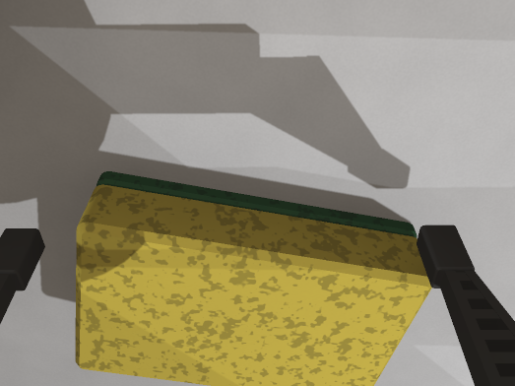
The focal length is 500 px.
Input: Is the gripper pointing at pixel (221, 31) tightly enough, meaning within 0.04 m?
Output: no
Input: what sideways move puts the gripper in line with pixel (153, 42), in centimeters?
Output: left: 2.0
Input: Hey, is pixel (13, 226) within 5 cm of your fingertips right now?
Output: no
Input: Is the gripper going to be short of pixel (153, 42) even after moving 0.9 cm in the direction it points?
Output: yes
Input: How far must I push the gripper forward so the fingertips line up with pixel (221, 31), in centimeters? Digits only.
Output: 2.1
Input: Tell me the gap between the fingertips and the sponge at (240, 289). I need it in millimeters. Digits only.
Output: 16
